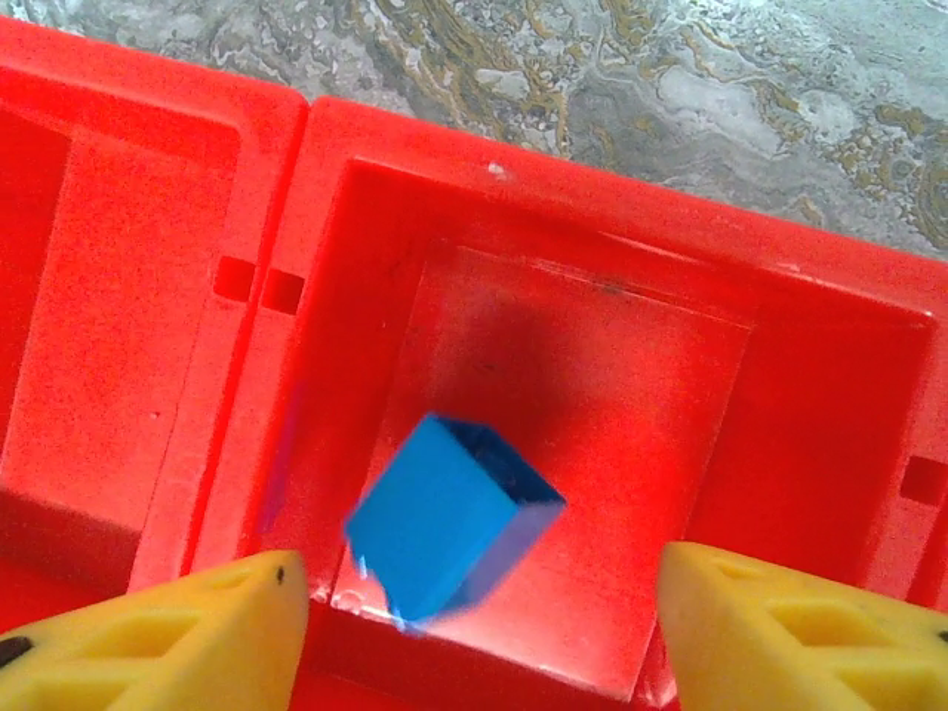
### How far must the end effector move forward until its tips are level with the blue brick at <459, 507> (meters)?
0.032m

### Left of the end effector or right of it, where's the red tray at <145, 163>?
left

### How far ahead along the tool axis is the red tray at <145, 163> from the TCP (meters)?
0.121m

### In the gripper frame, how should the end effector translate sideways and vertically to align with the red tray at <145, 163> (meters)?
0.105m to the left, 0.050m up

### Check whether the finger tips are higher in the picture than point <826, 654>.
yes

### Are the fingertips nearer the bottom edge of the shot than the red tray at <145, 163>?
yes

